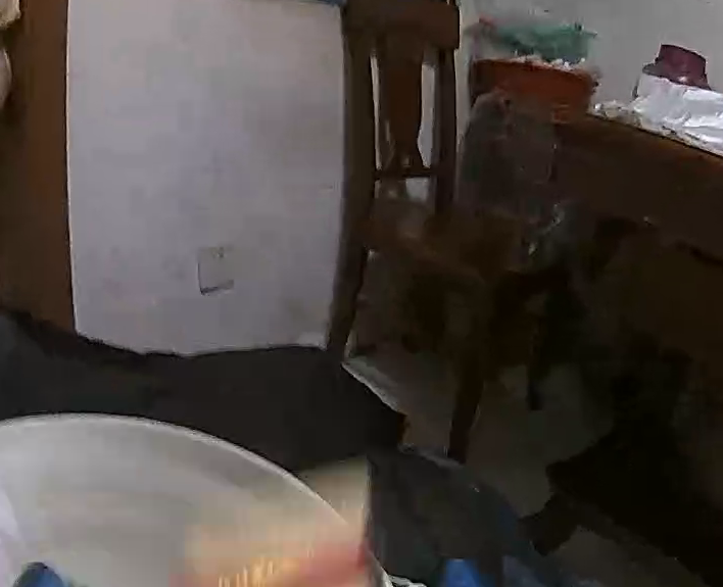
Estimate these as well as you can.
<question>How far is the spot at x=88, y=376 from where the picture was taken? Report lengths in m.</question>
<answer>0.902 m</answer>
<question>Could you check which is nearer to the camera, the spot at x=593, y=332 or the spot at x=271, y=47?</question>
<answer>the spot at x=271, y=47</answer>
<question>How far is the spot at x=220, y=347 from where the picture was taken? Report lengths in m.</question>
<answer>1.312 m</answer>
<question>Camera-to-spot at x=447, y=298 range? Report lengths in m.</question>
<answer>1.748 m</answer>
<question>Give me the depth of the spot at x=563, y=168. Report lengths in m.</question>
<answer>0.531 m</answer>
